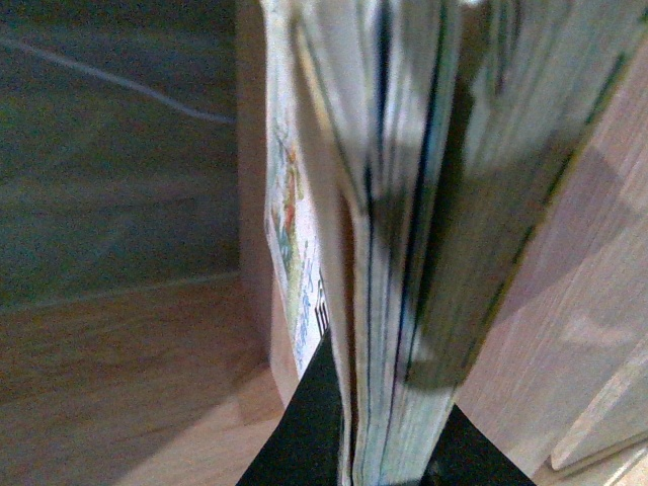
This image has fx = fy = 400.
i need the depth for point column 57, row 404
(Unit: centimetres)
~33.0 centimetres
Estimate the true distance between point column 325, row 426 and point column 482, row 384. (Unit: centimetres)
~11.5 centimetres
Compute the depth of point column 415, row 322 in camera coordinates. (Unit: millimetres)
~65 millimetres
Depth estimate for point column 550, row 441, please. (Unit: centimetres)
~24.4 centimetres
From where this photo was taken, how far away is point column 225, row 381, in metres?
~0.350 metres
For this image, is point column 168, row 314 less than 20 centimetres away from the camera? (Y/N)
N
